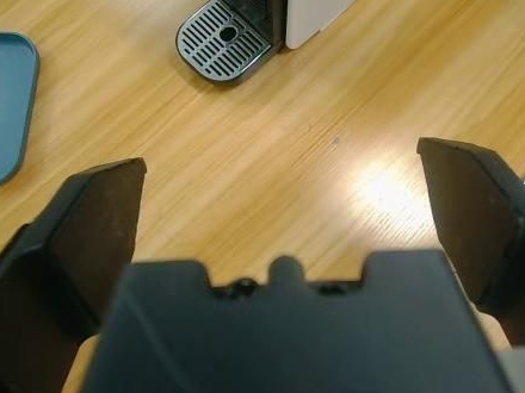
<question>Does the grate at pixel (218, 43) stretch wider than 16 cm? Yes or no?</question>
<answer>No.</answer>
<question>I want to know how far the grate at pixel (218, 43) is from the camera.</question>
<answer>369 mm.</answer>
